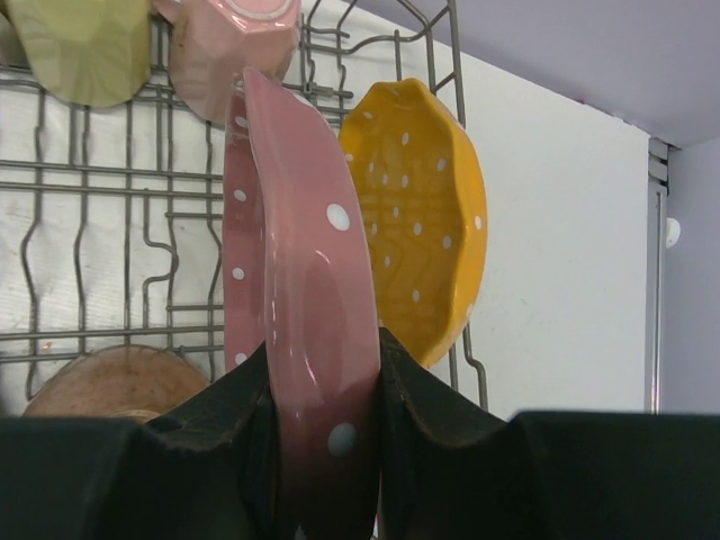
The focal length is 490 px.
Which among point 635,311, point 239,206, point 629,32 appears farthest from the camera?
point 635,311

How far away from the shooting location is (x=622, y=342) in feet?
1.795

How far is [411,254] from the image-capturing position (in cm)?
29.0

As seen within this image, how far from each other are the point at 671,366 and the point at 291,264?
25.65 inches

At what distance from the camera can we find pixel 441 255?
258 mm

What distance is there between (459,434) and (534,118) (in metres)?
0.529

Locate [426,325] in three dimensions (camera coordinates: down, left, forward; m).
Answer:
(0.030, -0.036, 0.264)

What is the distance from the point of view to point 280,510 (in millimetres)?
97

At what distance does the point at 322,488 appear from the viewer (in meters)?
0.097

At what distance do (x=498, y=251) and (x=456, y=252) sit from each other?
26.2 centimetres

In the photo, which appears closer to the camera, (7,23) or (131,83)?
(7,23)

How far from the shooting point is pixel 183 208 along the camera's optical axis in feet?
1.202

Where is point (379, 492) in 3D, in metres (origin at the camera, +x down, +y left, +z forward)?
(0.048, -0.004, 0.105)

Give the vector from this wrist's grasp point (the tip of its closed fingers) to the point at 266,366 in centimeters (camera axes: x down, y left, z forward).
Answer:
(0.2, 1.1, -4.7)

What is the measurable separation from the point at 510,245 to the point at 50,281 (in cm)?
40.2

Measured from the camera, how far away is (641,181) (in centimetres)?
59.3

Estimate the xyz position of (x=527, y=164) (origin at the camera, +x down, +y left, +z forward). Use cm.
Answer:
(-11.0, -17.5, 51.8)

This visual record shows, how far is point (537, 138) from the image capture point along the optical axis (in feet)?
1.733

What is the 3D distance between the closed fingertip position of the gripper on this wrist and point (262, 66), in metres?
0.223

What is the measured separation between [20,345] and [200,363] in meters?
0.117

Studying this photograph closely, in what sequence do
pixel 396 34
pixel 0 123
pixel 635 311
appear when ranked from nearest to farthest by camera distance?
pixel 0 123 → pixel 396 34 → pixel 635 311

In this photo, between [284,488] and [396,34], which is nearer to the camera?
[284,488]

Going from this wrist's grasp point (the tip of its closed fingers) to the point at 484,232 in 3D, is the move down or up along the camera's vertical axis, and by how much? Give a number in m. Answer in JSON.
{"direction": "up", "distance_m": 0.037}

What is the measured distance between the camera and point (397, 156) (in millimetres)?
312

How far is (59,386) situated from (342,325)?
257 millimetres

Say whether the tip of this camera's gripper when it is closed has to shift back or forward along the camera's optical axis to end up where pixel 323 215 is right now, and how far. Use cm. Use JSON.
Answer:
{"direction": "back", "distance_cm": 4.3}
